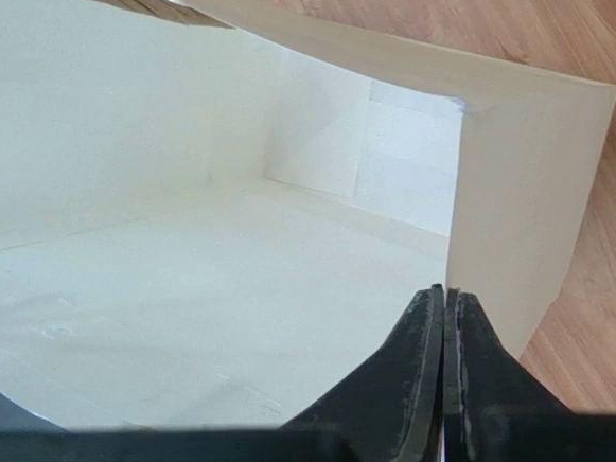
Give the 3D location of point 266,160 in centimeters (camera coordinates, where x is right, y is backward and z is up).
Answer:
(-2.3, -42.7, 4.3)

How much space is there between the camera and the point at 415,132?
39.1 cm

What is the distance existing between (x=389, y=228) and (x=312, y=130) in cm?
7.5

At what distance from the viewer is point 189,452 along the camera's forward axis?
36 millimetres

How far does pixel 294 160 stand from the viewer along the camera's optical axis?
423mm

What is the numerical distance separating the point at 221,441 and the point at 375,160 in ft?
1.228

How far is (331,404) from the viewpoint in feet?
0.286

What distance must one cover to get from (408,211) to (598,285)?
0.129 m

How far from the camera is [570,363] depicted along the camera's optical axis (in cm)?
41.5

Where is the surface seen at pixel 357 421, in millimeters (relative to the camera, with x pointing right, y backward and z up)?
(6, -80, -22)

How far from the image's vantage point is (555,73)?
391 millimetres

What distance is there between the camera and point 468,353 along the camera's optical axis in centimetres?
10.2

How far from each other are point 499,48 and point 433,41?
42 millimetres

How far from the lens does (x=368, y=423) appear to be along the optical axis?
0.259 ft

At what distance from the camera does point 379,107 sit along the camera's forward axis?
396 mm

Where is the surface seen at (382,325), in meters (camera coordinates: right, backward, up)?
(0.038, -0.342, -0.047)
